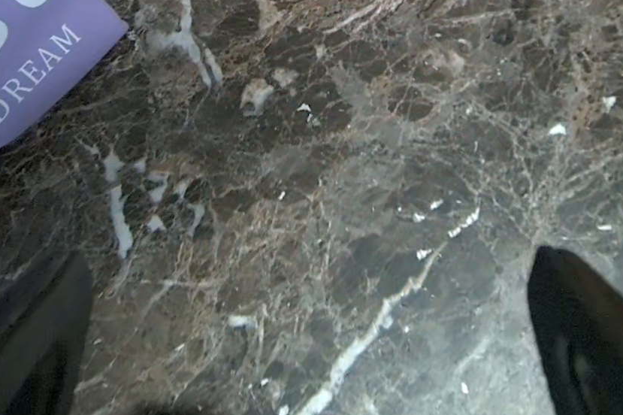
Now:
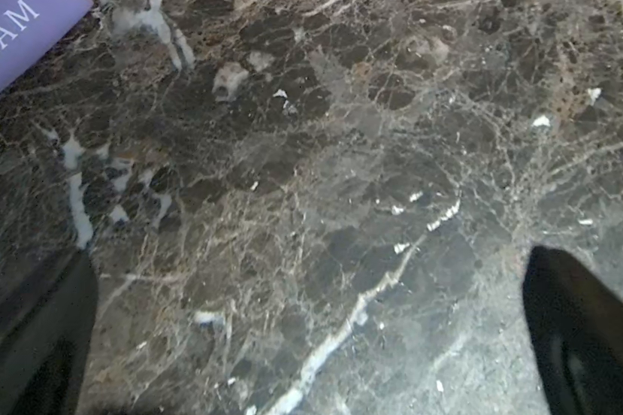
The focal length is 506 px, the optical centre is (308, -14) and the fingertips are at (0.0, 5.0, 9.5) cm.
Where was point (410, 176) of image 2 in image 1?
[430, 184]
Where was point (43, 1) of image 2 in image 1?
[83, 25]
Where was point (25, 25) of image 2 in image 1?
[69, 48]
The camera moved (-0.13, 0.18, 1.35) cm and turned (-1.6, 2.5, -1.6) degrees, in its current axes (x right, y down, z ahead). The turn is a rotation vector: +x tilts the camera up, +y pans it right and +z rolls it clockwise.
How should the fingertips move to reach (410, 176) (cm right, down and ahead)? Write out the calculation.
In image 1: (430, 184)
Lens distortion: small, but non-square pixels can throw off triangulation
Estimated depth ≈ 21.2 cm
Right of the camera ≈ 4.3 cm
Down from the camera ≈ 7.4 cm
From the fingertips = (right, down, depth) - fingertips = (4.3, 7.4, 21.2) - (0.0, 5.0, 9.5) = (4.3, 2.4, 11.7) cm
Would the fingertips close on that exact spot? no
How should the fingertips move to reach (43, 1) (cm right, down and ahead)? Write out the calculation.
In image 1: (83, 25)
Lens distortion: small
Without the rotation = (83, 25) rotated by (1.6, -2.5, 1.6) degrees = (56, 5)
Parallax in x = 56 - 43 = 13 px
Pixels from centre = 56 - 308 = -252 px
Depth = (focal length * move right - pixels from centre * move ahead) / parallax = (506 * (-0.13) - (-252) * 1.35) / 13 = (-65.78 - (-340.2)) / 13 = 274.42 / 13 = 21.1 cm
Right of the camera = (x - centre x) * depth / focal length = (43 - 308) * 21.1 / 506 = -11.1 cm
Down from the camera = (y - centre y) * depth / focal length = (1 - (-14)) * 21.1 / 506 = 0.6 cm
From the fingertips = (right, down, depth) - fingertips = (-11.1, 0.6, 21.1) - (0.0, 5.0, 9.5) = (-11.1, -4.4, 11.6) cm
Would the fingertips close on that exact spot? no
